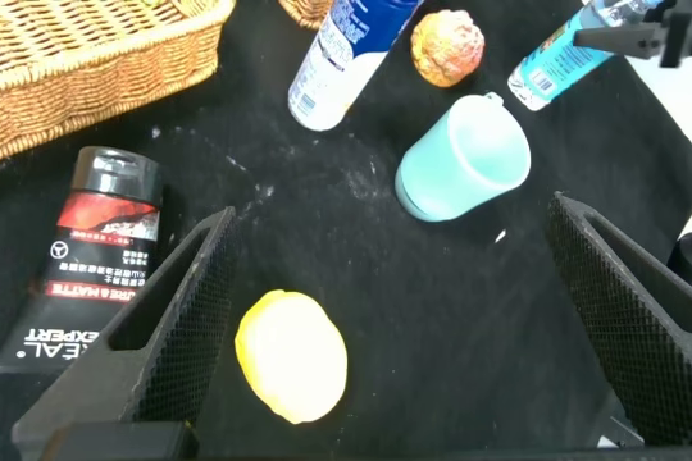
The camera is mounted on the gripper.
Were the wrist camera rolled upside down about its lens axis, would the black tube near x=86, y=256 show up to the right or left of the yellow lemon near x=290, y=355?
Answer:
right
Which way should the black tube near x=86, y=256 slide to reach the nearer side edge of the photo, left or right?
Answer:
left
